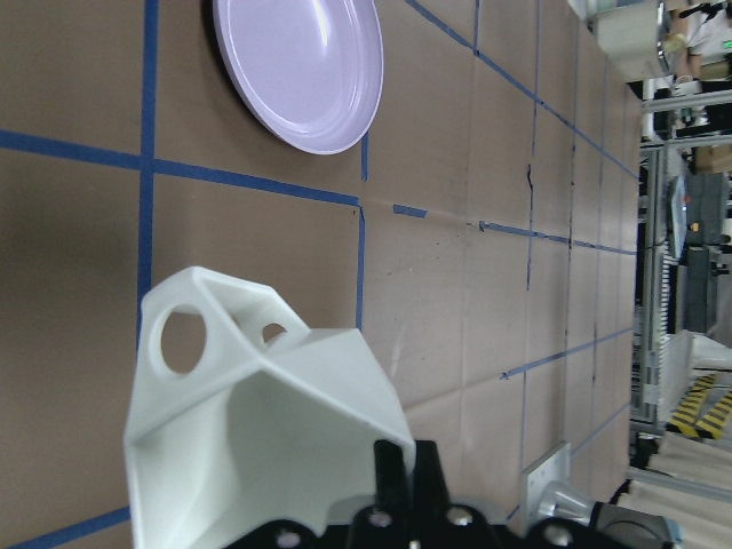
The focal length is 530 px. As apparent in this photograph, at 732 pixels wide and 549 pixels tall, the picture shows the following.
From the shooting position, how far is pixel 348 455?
190mm

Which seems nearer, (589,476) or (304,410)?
(304,410)

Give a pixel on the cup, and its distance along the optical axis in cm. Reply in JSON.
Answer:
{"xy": [263, 435], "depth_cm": 19.9}

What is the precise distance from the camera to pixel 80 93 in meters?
0.318

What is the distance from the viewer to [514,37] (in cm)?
84.5

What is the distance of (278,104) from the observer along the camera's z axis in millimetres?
438

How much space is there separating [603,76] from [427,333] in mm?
994

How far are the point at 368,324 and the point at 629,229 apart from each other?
1354mm

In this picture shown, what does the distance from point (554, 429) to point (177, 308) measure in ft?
3.510

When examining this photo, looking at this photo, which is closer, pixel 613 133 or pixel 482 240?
pixel 482 240

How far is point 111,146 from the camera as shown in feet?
1.100

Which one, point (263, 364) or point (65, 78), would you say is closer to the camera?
point (263, 364)

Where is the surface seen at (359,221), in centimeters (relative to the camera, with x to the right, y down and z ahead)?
(-1.2, -5.4, 54.5)

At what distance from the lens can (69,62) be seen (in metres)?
0.312

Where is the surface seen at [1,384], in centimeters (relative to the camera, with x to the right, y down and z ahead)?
(-20.3, 6.1, 29.0)

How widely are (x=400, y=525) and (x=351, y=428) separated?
79 millimetres

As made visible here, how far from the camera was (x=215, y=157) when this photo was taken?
39.9 centimetres

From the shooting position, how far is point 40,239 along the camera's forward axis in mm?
304
